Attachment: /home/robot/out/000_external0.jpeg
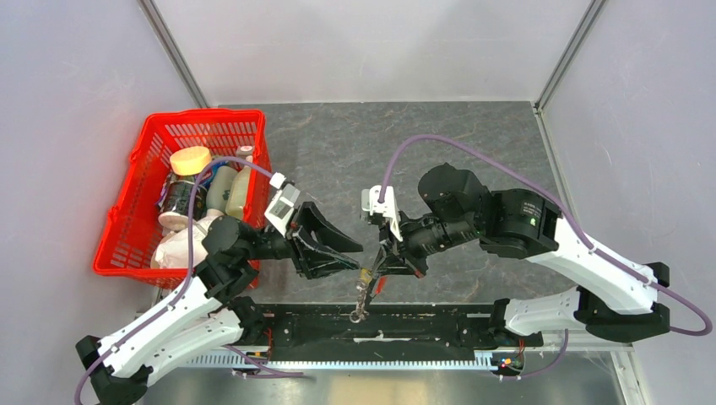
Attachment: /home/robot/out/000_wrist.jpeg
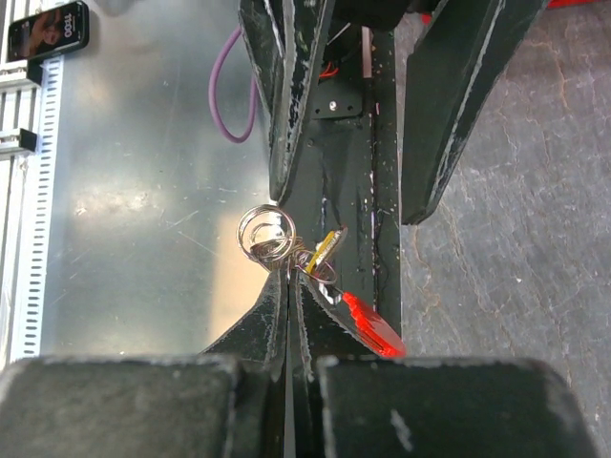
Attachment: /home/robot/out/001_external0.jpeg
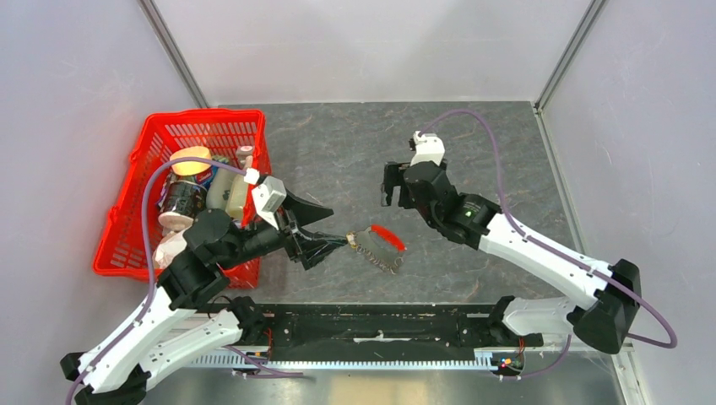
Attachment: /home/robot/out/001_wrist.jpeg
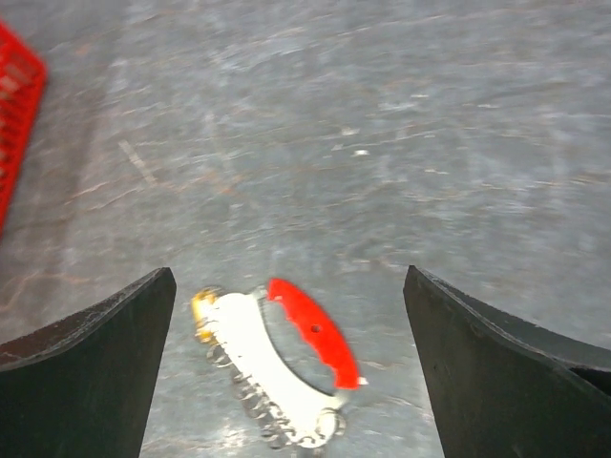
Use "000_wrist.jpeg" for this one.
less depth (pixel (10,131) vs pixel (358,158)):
pixel (358,158)
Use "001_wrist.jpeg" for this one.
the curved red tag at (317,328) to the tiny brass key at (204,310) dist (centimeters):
10.7
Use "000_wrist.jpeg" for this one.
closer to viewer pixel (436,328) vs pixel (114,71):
pixel (436,328)
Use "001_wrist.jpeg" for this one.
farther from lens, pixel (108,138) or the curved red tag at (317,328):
pixel (108,138)
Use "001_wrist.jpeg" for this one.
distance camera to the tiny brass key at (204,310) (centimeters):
38.3
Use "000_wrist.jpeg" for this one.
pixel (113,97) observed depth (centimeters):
59.1
